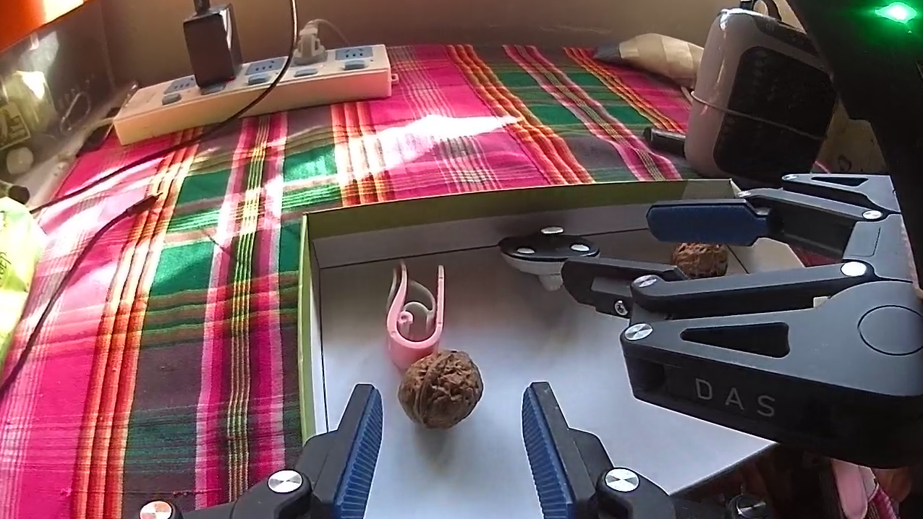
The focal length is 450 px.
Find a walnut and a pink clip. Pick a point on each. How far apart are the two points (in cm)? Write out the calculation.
Walnut: pixel (440, 389), depth ≈ 14.5 cm
Pink clip: pixel (411, 321), depth ≈ 17.6 cm
Gap across the image ≈ 2.3 cm
Depth gap = 17.6 − 14.5 = 3.1 cm
Straight-line distance = √(gap across the image² + depth gap²) = √(2.3² + 3.1²) = 3.9 cm
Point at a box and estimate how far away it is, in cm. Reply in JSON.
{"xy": [451, 494], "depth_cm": 14.2}
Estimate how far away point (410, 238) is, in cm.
20.7
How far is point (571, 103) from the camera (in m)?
0.359
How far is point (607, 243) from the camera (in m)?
0.229
